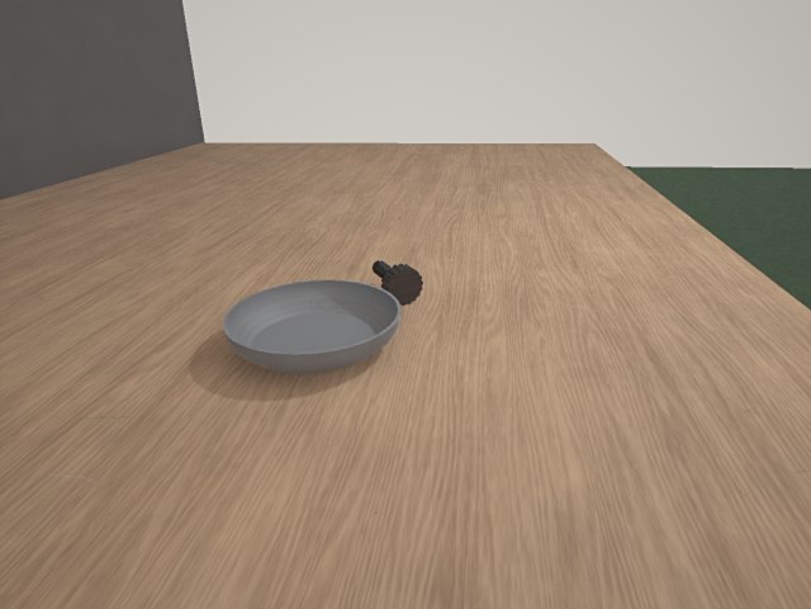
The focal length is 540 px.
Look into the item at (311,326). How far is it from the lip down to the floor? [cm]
Approximately 1.9 cm

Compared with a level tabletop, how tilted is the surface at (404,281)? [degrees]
Approximately 90°

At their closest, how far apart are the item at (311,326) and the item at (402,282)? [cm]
Approximately 1.4 cm

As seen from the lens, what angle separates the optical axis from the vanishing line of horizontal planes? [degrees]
Approximately 24°

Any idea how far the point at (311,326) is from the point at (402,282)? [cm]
Approximately 7.3 cm

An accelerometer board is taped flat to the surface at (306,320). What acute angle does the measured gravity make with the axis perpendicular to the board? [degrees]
Approximately 1°

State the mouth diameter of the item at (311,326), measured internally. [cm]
Approximately 10.4 cm

